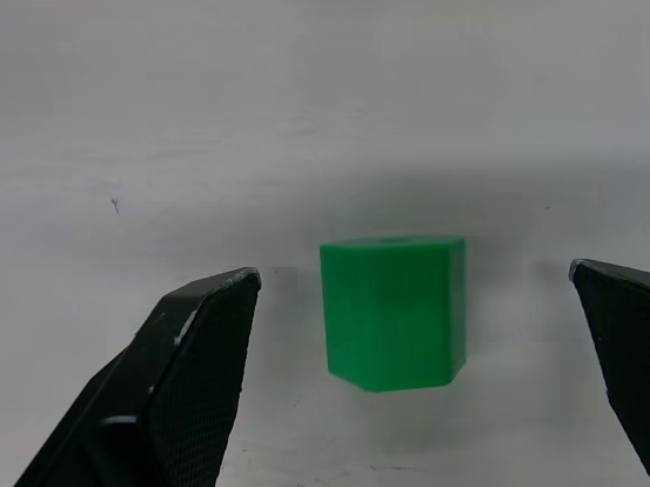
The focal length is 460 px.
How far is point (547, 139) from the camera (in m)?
0.115
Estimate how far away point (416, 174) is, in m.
0.112
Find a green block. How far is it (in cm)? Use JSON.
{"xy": [394, 311], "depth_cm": 8.9}
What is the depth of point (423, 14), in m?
0.110
